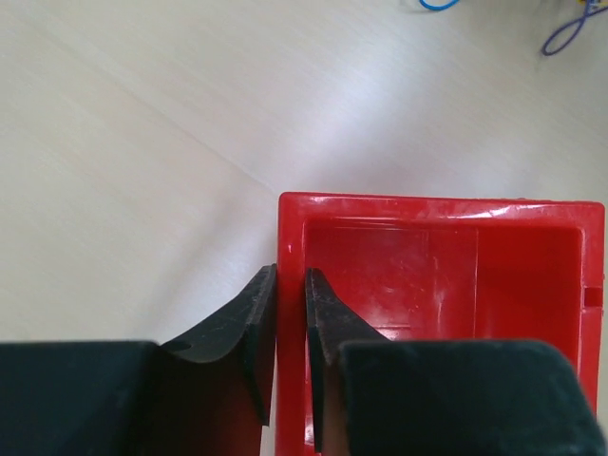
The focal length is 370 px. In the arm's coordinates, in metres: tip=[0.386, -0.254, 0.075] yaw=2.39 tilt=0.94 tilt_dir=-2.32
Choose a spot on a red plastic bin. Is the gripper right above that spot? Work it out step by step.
Red plastic bin: at (429, 268)
Spot straight below the gripper: (292, 273)
Error right in the picture ≈ 0.071 m
Error up in the picture ≈ 0.000 m
Picture right, in the arm's axes = (cos(yaw), sin(yaw)) = (cos(2.39), sin(2.39)) = (-0.731, 0.683)
Picture up, in the arm's axes = (-sin(yaw), cos(yaw)) = (-0.683, -0.731)
Move = error right × picture right + error up × picture up = 0.071 × (-0.731, 0.683) + 0.000 × (-0.683, -0.731) = (-0.052, 0.048) m
Goal = tip + move = (0.386, -0.254) + (-0.052, 0.048) = (0.334, -0.206) m
Distance to move = √((-0.052)² + 0.048²) = 0.071 m
Lined up (within 0.02 m)? 0.071 ≥ 0.02, so no
